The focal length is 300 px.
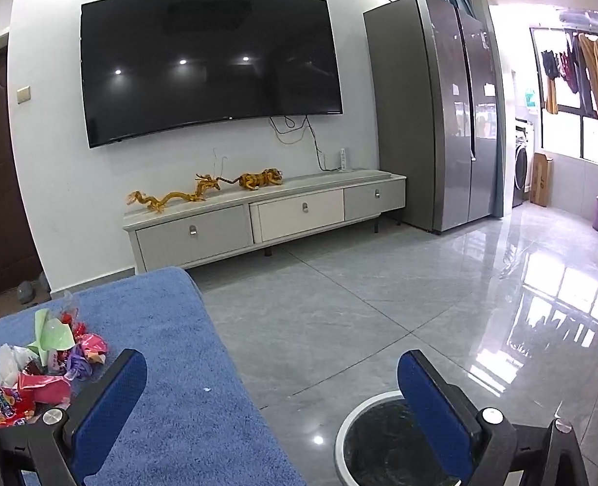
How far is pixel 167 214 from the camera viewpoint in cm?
135.5

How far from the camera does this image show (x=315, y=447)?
2.092 ft

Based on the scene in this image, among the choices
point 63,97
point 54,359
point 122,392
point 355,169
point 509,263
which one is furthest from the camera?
point 355,169

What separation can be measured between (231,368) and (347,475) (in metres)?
0.255

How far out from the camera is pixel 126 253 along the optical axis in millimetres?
1525

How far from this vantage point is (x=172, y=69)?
1306mm

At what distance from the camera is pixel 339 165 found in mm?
2116

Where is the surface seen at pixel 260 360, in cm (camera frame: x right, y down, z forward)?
(-13.1, 40.5, 97.2)

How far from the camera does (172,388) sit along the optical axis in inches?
11.22

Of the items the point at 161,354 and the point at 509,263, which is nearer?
the point at 161,354

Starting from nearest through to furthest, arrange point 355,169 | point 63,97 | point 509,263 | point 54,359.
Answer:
point 54,359, point 63,97, point 509,263, point 355,169

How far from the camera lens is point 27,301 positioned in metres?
1.383

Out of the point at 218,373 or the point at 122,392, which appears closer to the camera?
the point at 122,392

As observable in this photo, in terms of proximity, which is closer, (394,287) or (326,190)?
(394,287)

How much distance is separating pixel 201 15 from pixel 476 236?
7.647ft

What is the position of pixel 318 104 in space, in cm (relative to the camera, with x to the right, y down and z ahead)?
(14.0, -90.9, 181.0)

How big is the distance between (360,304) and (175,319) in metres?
0.981

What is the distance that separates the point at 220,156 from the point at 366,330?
1.233 m

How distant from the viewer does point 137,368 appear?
91 millimetres

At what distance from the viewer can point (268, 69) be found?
62.14 inches

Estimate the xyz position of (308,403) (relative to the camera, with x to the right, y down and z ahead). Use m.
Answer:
(0.034, 0.467, 0.785)

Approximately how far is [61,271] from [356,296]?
1.654m

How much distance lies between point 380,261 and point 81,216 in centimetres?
171.8
